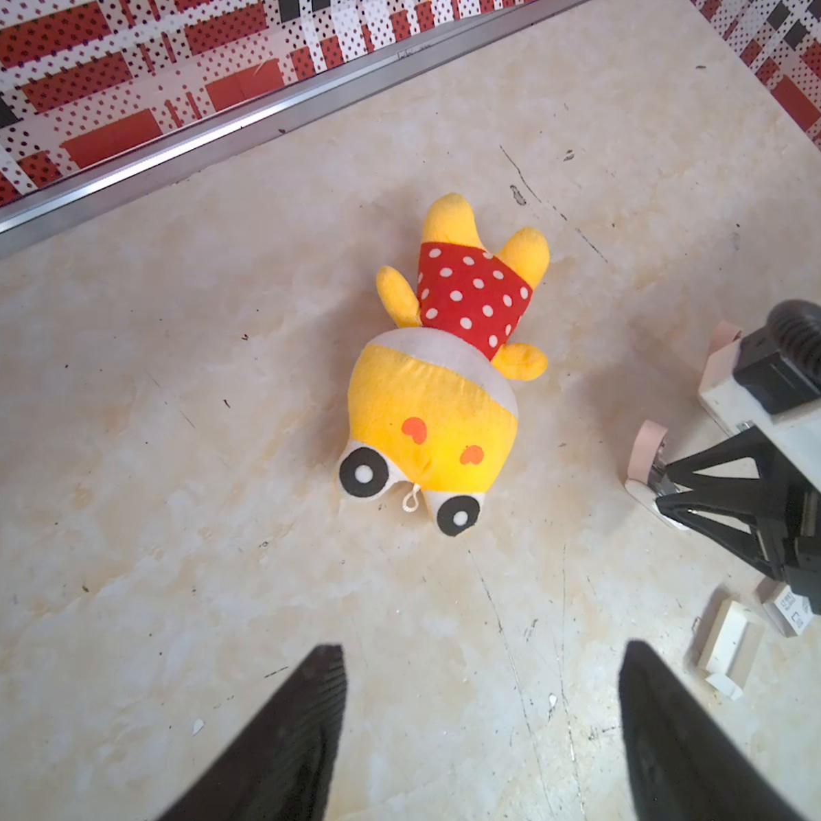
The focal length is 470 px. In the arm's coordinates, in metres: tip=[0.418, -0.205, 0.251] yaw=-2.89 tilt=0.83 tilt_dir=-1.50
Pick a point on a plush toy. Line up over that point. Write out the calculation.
Plush toy: pixel (432, 404)
Where the gripper would land: (405, 612)
Error right in the picture ≈ 0.006 m
Error up in the picture ≈ 0.111 m
Picture right, in the arm's axes = (cos(yaw), sin(yaw)) = (cos(-2.89), sin(-2.89)) = (-0.969, -0.249)
Picture up, in the arm's axes = (-sin(yaw), cos(yaw)) = (0.249, -0.969)
Move = error right × picture right + error up × picture up = 0.006 × (-0.969, -0.249) + 0.111 × (0.249, -0.969) = (0.022, -0.109) m
Goal = tip + move = (0.418, -0.205) + (0.022, -0.109) = (0.440, -0.314) m
Distance to move = √(0.022² + (-0.109)²) = 0.111 m
Lined up before the move (within 0.02 m)? 0.111 ≥ 0.02, so no
